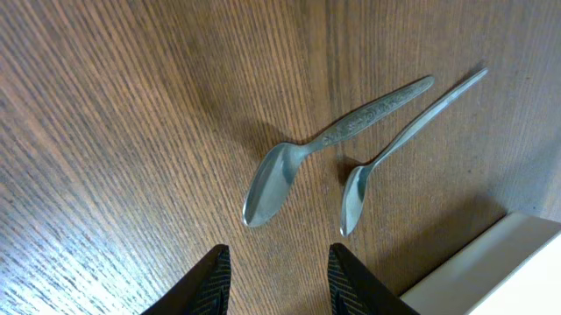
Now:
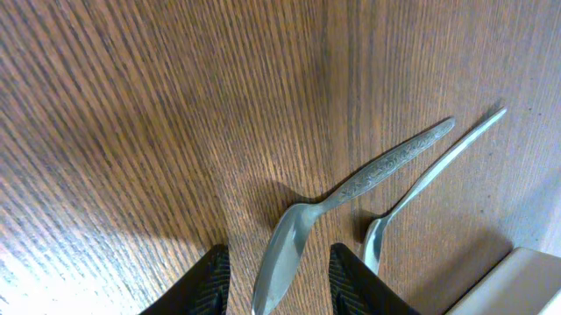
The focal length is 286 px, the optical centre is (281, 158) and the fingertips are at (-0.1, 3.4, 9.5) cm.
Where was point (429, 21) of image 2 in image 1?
out of view
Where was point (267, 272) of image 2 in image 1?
[256, 194]
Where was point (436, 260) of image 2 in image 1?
[424, 214]
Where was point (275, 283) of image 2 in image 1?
[264, 205]
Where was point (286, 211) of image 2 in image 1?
[272, 148]
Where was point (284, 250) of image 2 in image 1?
[272, 180]
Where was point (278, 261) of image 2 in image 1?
[266, 187]
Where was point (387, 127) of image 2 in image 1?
[366, 81]
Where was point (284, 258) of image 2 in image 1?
[272, 188]
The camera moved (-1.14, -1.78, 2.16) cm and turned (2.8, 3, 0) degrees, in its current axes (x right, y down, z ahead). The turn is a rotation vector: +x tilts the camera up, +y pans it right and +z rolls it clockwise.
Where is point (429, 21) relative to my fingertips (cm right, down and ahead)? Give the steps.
In image 1: out of view, so can't triangulate
Estimated depth ≈ 11.3 cm
Right of the camera = (x - centre x) · depth / focal length = (429 - 281) · 11.3 / 286 = 5.8 cm
Down from the camera = (y - centre y) · depth / focal length = (21 - 158) · 11.3 / 286 = -5.4 cm
From the fingertips = (right, down, depth) - fingertips = (5.8, -5.4, 11.3) - (-0.1, 3.4, 9.5) = (5.9, -8.8, 1.8) cm
Would closing now pinch that exact spot? no
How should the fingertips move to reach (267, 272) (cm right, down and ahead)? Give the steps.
In image 1: (256, 194)
Lens distortion: small
Corrected for the turn = (256, 194) rotated by (-2.8, -3, 0) degrees = (241, 209)
Disparity in y = 209 - 272 = -63 px
Pixels from centre = 209 - 158 = 51 px
Depth = (focal length · move down - pixels from centre · move ahead) / disparity = (286 · (-1.78) - 51 · 2.16) / (-63) = (-509.08 - 110.16) / (-63) = -619.24 / (-63) = 9.8 cm
Right of the camera = (x - centre x) · depth / focal length = (267 - 281) · 9.8 / 286 = -0.5 cm
Down from the camera = (y - centre y) · depth / focal length = (272 - 158) · 9.8 / 286 = 3.9 cm
From the fingertips = (right, down, depth) - fingertips = (-0.5, 3.9, 9.8) - (-0.1, 3.4, 9.5) = (-0.4, 0.5, 0.3) cm
Would closing now pinch that exact spot? yes
